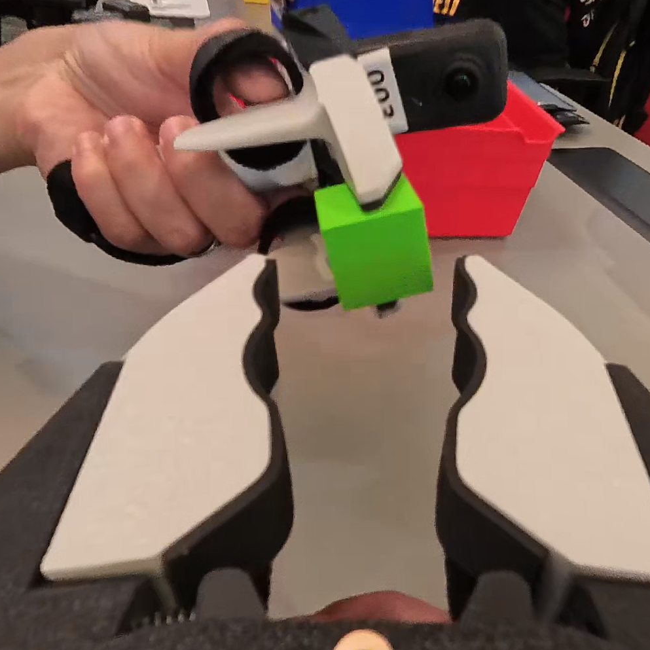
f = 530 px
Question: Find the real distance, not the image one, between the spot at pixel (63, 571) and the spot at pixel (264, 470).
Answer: around 2.5cm

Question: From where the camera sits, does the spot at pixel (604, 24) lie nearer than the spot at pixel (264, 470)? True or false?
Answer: false

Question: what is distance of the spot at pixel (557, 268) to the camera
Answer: around 42.7cm

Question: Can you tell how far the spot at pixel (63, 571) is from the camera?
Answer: around 6.5cm

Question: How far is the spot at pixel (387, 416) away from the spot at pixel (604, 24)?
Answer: around 147.1cm

